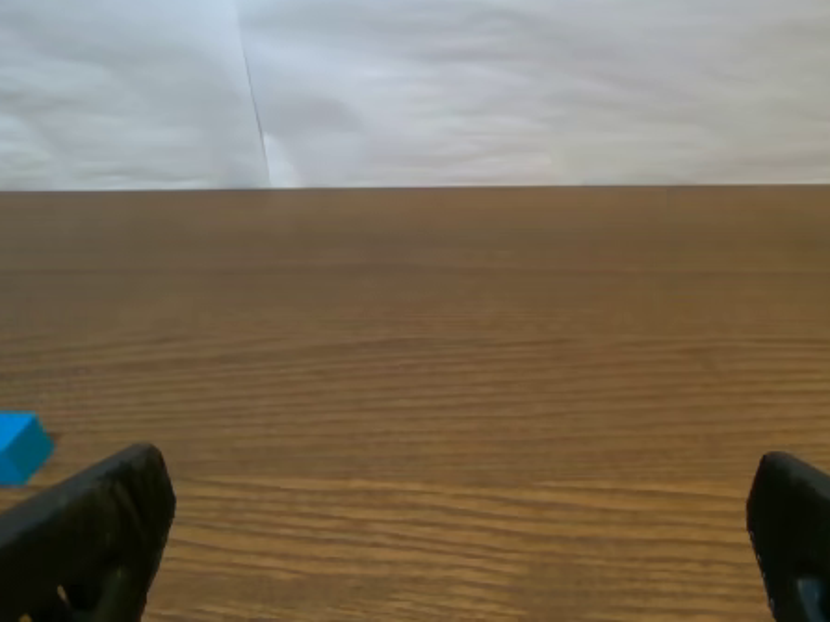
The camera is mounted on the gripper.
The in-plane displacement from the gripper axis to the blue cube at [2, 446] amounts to 236 mm to the left and 142 mm down.
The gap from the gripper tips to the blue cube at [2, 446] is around 317 mm.
